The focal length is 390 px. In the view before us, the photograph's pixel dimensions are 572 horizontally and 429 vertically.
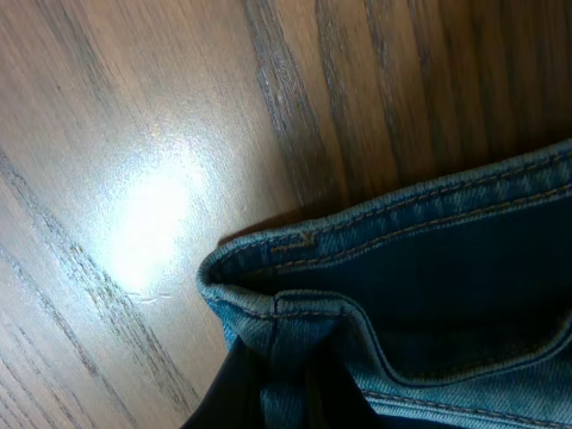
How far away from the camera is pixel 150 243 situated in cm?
9.4

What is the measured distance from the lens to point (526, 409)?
0.090 meters

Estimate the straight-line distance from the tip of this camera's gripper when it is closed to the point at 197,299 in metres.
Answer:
0.025

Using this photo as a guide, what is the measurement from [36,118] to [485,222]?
0.101m

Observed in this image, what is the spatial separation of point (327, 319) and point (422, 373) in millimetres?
28

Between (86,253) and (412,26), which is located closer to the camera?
(412,26)

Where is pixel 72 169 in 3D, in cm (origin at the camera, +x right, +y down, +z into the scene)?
(-4.9, -1.0, 8.8)

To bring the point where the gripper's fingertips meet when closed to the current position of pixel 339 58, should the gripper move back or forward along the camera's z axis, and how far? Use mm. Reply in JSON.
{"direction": "back", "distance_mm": 19}

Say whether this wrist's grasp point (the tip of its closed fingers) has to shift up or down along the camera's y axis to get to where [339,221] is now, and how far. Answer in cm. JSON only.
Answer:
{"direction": "up", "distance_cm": 3.2}

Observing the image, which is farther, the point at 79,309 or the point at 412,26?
the point at 79,309

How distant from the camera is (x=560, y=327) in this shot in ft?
0.284

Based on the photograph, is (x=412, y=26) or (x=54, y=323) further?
(x=54, y=323)

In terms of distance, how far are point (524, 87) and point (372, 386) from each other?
0.073 metres

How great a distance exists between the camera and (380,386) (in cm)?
9.1

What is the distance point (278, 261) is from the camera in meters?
0.089

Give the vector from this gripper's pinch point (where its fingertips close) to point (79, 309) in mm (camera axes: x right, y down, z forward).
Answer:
(-54, -9, 7)

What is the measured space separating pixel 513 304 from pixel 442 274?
0.061ft

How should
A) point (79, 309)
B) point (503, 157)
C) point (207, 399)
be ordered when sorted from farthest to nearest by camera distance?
point (79, 309), point (503, 157), point (207, 399)

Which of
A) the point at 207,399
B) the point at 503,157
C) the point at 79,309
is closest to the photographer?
the point at 207,399

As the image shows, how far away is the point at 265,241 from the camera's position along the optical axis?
0.088 meters

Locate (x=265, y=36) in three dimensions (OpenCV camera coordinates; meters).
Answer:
(-0.004, -0.035, 0.076)

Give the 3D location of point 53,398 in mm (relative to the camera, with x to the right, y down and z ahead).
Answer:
(-70, 56, 115)

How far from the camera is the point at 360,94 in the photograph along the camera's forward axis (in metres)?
0.079

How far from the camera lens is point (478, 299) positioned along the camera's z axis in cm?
9.0

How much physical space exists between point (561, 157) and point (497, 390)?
2.14 inches

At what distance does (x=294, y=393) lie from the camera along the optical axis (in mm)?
82

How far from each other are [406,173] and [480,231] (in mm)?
21
